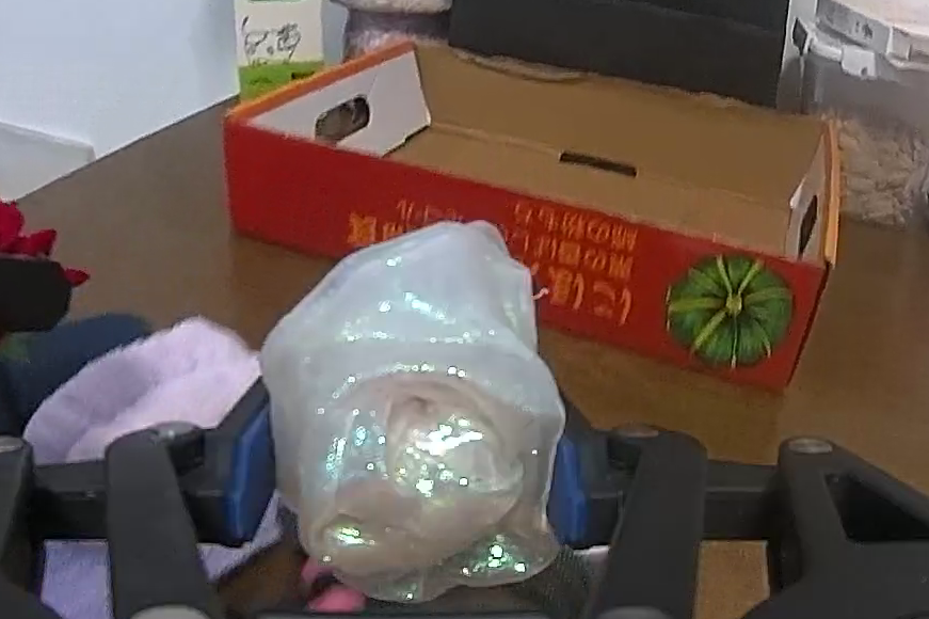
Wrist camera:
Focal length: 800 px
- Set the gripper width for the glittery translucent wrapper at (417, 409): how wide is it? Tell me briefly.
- Best guess: 4.2 centimeters.
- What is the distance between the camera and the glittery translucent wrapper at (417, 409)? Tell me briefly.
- It's about 10.9 centimeters away.
